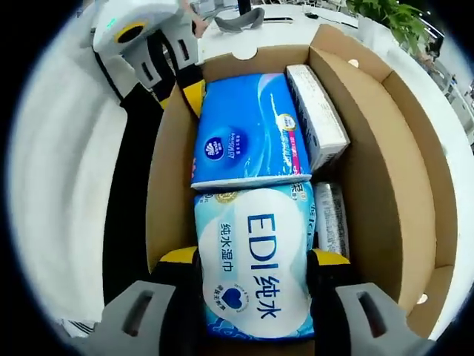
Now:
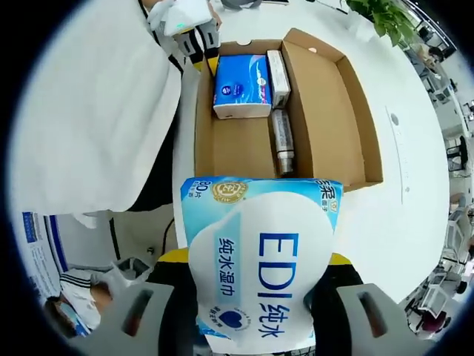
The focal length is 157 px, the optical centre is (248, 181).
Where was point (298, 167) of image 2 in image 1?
hidden
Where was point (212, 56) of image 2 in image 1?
[190, 83]
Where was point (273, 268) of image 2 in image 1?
moved
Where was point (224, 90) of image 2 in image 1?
[210, 148]
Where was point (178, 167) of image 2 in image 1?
hidden
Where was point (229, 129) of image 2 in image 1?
hidden
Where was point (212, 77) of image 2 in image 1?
[195, 123]
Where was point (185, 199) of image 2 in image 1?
moved
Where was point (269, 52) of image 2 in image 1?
[291, 67]
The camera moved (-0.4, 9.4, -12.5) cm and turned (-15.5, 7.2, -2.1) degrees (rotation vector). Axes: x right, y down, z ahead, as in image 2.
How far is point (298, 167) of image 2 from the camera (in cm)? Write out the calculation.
In image 1: hidden, so can't triangulate
Depth: about 24.4 cm
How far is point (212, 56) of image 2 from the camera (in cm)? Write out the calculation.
In image 1: (190, 83)
Lens distortion: too large to triangulate
Depth: about 21.5 cm
